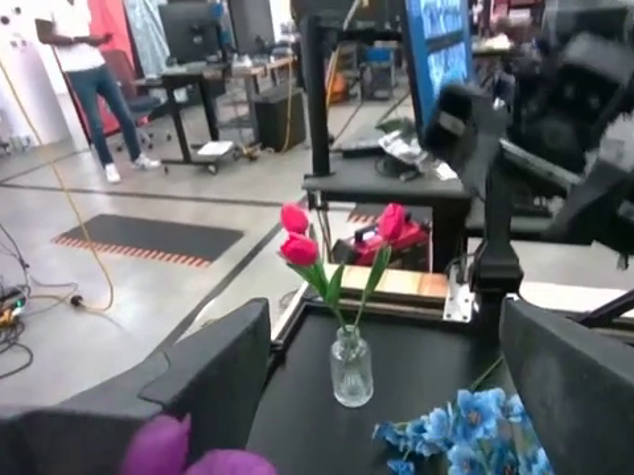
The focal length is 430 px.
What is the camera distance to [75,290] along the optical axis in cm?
262.7

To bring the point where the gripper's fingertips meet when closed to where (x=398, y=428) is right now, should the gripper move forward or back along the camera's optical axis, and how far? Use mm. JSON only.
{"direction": "forward", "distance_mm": 482}

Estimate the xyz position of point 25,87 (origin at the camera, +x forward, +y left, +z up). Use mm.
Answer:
(5038, 3261, 1685)

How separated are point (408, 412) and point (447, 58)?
36.23 inches

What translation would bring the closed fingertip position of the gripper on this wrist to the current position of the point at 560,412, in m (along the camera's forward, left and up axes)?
(-0.031, -0.028, -0.013)

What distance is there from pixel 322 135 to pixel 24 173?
4.710m

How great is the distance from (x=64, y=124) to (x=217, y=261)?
3927 mm

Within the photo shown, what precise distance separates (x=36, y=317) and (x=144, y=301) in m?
0.584

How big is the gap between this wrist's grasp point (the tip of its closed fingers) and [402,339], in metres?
0.708

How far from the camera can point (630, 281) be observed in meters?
2.058

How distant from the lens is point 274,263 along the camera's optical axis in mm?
2667

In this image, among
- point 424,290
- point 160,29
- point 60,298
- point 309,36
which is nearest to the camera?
point 424,290

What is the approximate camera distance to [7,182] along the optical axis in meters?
4.485

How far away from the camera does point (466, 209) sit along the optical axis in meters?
1.019

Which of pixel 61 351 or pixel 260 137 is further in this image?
pixel 260 137

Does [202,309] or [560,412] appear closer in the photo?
[560,412]

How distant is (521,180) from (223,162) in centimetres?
430.7

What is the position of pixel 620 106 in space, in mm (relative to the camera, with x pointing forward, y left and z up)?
(269, -202, 88)

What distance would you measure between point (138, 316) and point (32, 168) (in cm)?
347.6

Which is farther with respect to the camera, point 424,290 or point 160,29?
point 160,29

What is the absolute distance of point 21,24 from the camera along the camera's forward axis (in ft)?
15.959

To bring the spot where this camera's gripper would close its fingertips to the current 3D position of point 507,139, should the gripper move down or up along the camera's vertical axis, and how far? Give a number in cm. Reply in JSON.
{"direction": "up", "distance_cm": 9.4}

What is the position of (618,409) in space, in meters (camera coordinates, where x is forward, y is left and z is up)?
(0.062, -0.047, -0.027)

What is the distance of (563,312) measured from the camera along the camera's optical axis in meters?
0.754

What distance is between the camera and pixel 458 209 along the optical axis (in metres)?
1.029

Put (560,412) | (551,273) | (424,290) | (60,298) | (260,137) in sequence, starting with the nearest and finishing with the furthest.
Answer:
(560,412) → (424,290) → (551,273) → (60,298) → (260,137)

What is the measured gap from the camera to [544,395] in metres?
0.082
